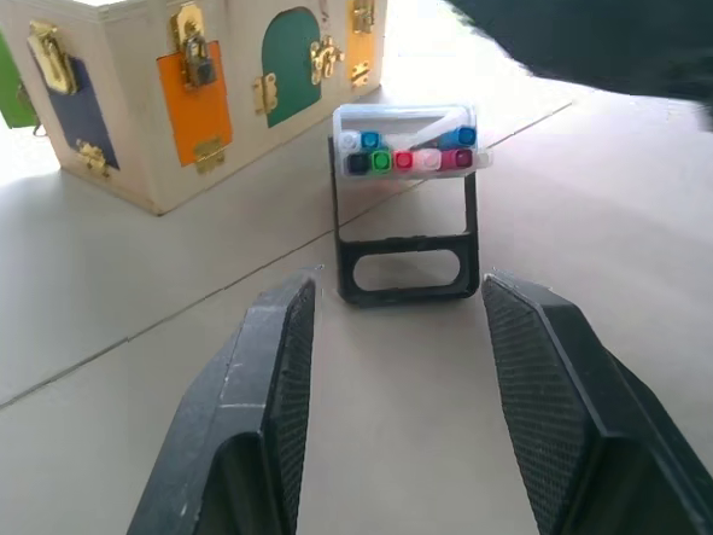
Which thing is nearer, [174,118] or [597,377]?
[597,377]

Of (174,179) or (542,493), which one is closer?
(542,493)

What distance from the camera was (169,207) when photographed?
324 mm

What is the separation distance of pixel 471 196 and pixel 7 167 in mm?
358

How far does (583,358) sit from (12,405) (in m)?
0.241

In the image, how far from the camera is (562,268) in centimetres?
29.9

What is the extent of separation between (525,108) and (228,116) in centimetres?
31.8

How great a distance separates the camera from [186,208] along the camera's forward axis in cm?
33.1

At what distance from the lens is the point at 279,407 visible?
0.207ft

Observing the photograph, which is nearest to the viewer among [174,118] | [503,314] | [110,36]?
[503,314]

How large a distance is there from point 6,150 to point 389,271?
34.2cm

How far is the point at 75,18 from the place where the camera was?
0.821 feet

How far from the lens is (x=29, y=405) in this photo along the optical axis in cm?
21.1

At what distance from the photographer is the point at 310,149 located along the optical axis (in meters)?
0.400

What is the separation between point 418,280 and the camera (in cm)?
28.5

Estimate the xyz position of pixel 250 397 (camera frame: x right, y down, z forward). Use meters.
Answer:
(-0.014, 0.017, 0.062)

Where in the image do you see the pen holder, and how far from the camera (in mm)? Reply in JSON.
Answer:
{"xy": [404, 208], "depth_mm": 342}

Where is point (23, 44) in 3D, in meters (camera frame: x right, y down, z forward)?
(-0.208, -0.140, 0.294)
